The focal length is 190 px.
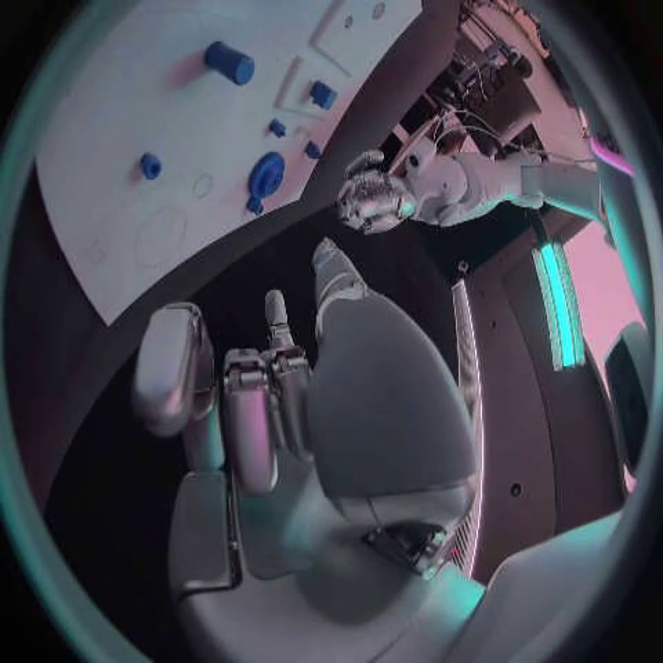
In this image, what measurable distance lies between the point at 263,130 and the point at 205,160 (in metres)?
0.074

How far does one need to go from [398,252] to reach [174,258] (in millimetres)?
1774

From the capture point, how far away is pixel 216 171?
14.7 cm

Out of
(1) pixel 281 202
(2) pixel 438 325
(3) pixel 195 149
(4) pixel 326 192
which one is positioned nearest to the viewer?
(3) pixel 195 149

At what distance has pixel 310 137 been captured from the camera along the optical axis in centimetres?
23.0

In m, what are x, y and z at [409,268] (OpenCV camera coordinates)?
(0.798, -0.488, 1.642)

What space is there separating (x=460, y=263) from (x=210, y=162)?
9.973 ft

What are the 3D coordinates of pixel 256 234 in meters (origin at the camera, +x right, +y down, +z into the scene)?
(-0.140, -0.156, 0.335)

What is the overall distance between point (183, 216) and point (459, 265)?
306.9cm

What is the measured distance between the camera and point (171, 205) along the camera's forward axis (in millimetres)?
125

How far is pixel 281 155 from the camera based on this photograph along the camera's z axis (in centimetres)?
21.0

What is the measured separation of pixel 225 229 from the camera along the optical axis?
23.5cm

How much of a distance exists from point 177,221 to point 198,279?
13.0cm

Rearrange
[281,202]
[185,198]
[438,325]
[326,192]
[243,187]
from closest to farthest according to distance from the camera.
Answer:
1. [185,198]
2. [243,187]
3. [281,202]
4. [326,192]
5. [438,325]

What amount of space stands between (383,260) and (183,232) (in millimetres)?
1434

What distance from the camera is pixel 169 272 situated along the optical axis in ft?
0.603

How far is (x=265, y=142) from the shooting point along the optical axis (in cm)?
17.3

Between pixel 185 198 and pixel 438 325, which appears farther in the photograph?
pixel 438 325

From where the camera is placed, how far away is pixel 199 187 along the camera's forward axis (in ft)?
0.465

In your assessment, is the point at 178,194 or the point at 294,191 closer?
the point at 178,194

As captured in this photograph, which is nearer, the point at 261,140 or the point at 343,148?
the point at 261,140

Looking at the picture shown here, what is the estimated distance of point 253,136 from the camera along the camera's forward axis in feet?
0.493

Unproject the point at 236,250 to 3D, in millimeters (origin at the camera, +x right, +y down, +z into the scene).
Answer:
(-168, -122, 312)
